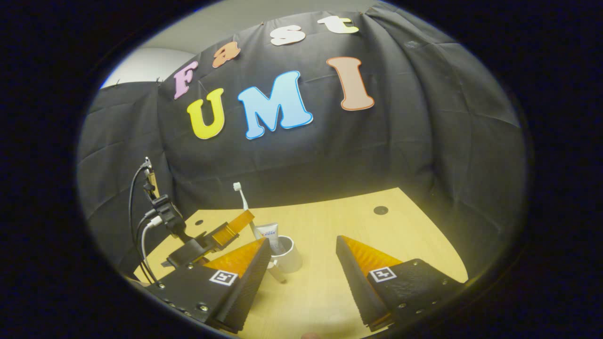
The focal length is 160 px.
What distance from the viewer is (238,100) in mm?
674

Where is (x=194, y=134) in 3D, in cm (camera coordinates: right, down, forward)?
(-69.0, -28.6, 76.2)

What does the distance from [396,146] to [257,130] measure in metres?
0.658

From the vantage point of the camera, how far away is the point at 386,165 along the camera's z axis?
0.615 meters

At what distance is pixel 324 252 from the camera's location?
1.144ft

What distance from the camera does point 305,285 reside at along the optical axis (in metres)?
0.252

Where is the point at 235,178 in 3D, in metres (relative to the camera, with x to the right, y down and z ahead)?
(-0.371, 0.031, 0.782)

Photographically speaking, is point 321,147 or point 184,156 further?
point 184,156

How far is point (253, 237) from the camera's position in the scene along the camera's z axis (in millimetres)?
464

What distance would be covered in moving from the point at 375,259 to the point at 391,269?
0.024 m

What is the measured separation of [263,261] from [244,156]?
27.90 inches

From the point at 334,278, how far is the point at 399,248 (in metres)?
0.181

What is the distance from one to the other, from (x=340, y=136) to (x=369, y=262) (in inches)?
23.43

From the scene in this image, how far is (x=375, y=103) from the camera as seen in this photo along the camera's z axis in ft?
1.769

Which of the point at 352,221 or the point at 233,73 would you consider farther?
the point at 233,73

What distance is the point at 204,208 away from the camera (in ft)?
2.928

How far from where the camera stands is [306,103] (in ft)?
1.964

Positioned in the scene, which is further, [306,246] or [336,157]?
[336,157]

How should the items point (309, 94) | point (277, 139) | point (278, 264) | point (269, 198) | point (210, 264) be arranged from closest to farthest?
point (210, 264) → point (278, 264) → point (309, 94) → point (277, 139) → point (269, 198)

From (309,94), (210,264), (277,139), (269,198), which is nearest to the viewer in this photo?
(210,264)

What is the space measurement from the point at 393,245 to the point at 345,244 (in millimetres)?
287

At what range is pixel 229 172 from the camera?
779 millimetres

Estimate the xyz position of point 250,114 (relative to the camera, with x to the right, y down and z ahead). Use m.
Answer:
(-0.262, -0.340, 0.679)
